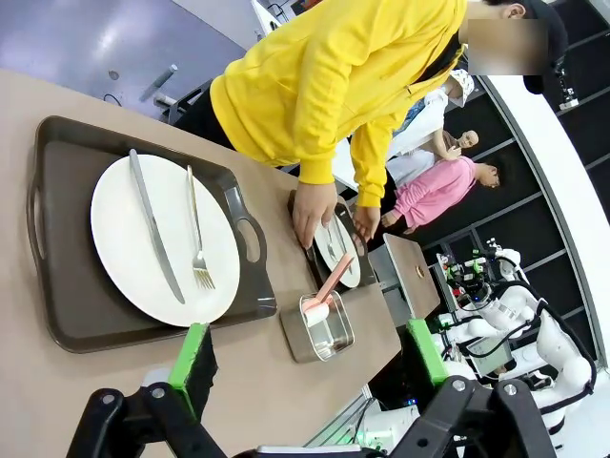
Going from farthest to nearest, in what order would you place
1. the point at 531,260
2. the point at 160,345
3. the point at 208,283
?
the point at 531,260 → the point at 208,283 → the point at 160,345

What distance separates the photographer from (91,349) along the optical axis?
0.967ft

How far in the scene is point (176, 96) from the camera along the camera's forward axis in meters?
1.986

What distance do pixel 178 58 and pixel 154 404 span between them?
8.480ft

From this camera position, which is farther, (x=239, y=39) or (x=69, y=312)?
(x=239, y=39)

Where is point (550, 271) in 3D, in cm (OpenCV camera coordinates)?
(269.1, 40.5, 309.8)

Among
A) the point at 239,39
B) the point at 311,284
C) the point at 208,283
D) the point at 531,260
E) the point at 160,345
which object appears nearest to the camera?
the point at 160,345

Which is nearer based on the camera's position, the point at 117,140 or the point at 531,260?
the point at 117,140

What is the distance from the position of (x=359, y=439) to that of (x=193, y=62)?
2.566 m

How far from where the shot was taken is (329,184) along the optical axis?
0.753m

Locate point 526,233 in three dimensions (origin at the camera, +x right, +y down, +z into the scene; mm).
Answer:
(2465, -11, 3289)

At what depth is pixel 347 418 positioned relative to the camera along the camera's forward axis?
918 mm

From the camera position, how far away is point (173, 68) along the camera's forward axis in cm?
169.8

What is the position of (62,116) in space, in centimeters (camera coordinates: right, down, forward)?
(-30.6, -14.8, 34.6)

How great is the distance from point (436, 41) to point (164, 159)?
24.41 inches

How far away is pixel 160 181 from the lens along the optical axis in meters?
0.482

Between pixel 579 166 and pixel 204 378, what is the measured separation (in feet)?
13.099

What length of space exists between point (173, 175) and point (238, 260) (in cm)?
18.3

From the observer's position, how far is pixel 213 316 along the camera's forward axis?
0.460m

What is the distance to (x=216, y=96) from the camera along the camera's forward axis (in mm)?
785

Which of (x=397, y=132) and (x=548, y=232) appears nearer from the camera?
(x=397, y=132)

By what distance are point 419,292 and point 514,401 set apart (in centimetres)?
239.6

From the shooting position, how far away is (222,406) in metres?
0.421
